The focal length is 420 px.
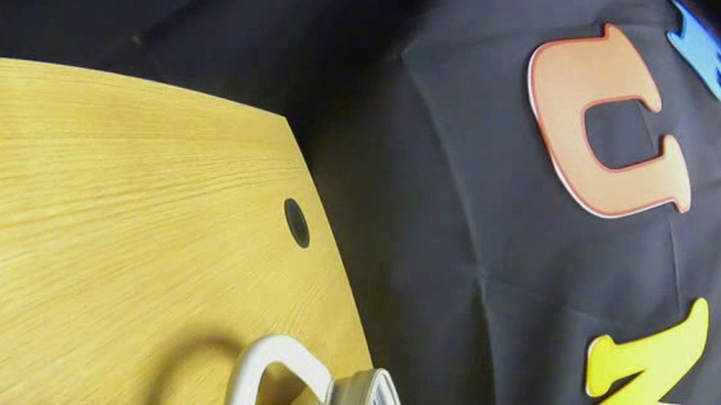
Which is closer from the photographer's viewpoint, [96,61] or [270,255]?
[270,255]

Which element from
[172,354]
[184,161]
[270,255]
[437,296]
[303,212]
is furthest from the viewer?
[437,296]

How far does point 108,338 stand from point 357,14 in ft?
1.616

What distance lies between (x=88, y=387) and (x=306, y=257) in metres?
0.269

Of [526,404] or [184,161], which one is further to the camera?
[526,404]

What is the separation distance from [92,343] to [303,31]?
1.570 ft

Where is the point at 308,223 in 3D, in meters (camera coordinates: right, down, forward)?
(-0.052, 0.024, 0.405)

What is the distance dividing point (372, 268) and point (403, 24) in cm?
35.2

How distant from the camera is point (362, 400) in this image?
0.168 metres

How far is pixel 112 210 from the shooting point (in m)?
0.136

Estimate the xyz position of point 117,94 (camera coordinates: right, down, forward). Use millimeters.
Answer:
(-112, -67, 169)

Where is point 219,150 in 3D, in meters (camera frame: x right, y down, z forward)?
(-0.092, -0.042, 0.262)

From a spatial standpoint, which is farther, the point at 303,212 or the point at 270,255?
the point at 303,212

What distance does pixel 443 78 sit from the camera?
0.475 metres

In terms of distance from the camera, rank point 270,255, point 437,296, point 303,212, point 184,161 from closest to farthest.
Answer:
point 184,161, point 270,255, point 303,212, point 437,296

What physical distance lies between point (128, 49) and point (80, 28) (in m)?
0.082

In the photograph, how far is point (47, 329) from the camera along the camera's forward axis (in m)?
0.086

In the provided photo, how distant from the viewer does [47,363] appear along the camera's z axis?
80 millimetres

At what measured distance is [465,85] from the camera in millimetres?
475

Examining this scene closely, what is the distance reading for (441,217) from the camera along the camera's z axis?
1.634 ft

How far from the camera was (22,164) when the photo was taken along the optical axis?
9.9cm

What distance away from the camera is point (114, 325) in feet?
0.373

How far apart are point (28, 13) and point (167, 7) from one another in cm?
16.9
